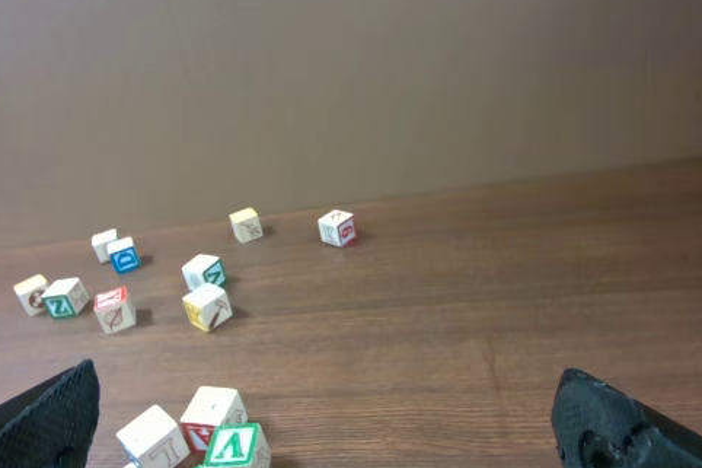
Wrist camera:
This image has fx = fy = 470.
the green-faced cube at (238, 457) vertical displacement from fingertip boresight, wrist camera: Down by 17 centimetres.
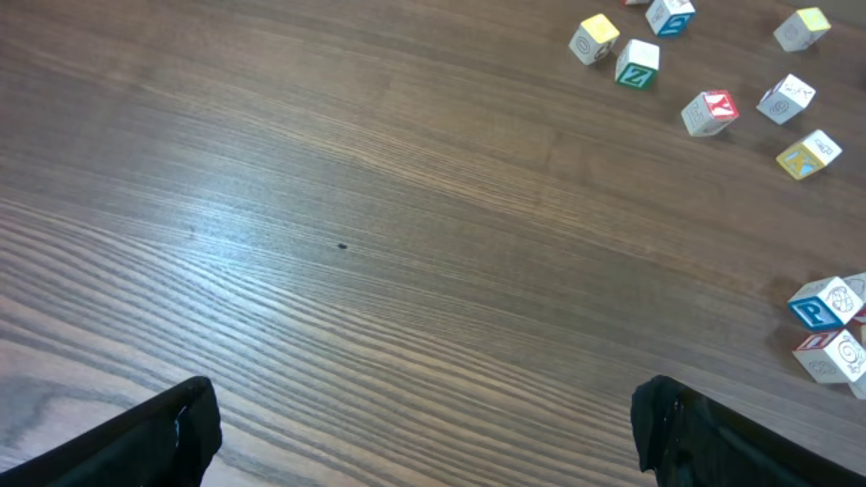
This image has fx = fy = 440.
the green-faced cube at (639, 58) vertical displacement from fingertip boresight, wrist camera: Up by 5 centimetres.
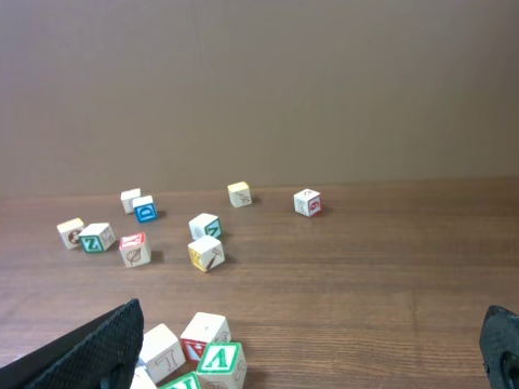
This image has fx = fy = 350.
the green-faced cube at (221, 372) vertical displacement from fingertip boresight, wrist camera: Down by 16 centimetres.
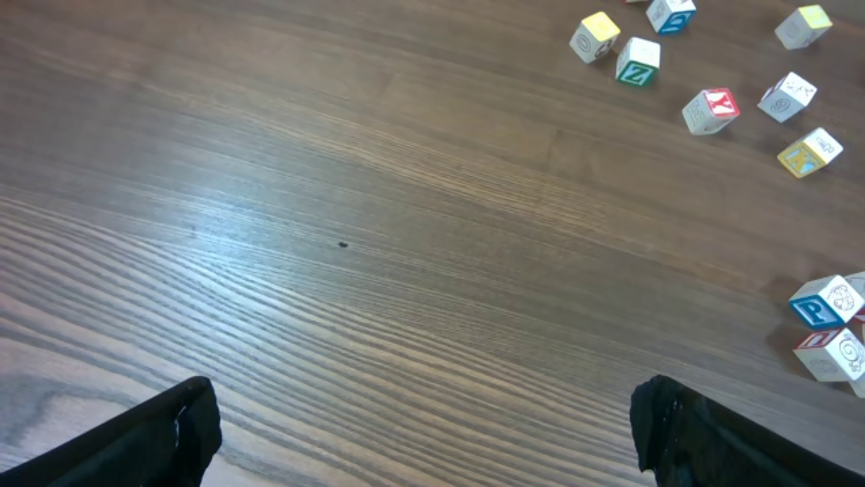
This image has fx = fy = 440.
the green-faced cube at (638, 65) vertical displacement from fingertip boresight, wrist camera: Up by 4 centimetres.
